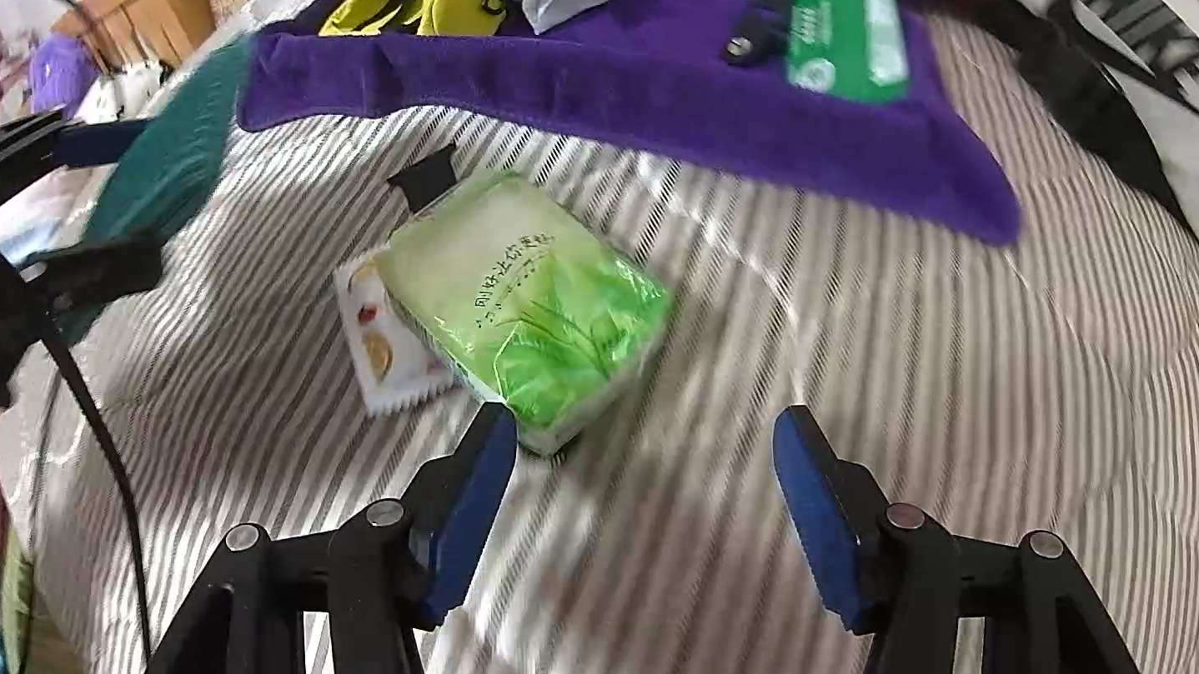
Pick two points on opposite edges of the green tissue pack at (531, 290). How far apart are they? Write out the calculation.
Real size ≈ 5.4 cm
Edges: (450, 366), (593, 233)
Apparent size = sqrt((593 - 450)^2 + (366 - 233)^2) = 195 px
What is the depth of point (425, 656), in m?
0.104
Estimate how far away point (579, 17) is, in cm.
24.3
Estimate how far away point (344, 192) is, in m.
0.194
